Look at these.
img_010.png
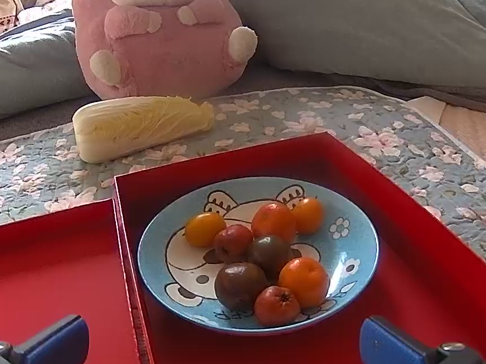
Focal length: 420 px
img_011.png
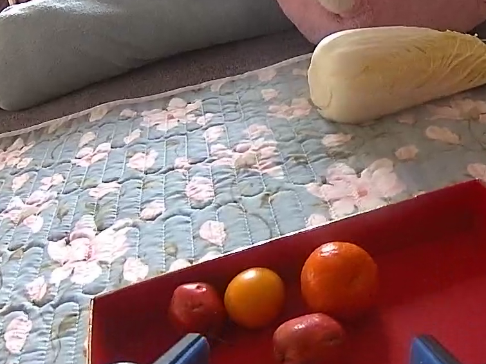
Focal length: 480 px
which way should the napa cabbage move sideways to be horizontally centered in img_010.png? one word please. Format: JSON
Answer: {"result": "right"}
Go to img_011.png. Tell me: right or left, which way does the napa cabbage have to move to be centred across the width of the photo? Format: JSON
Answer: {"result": "left"}
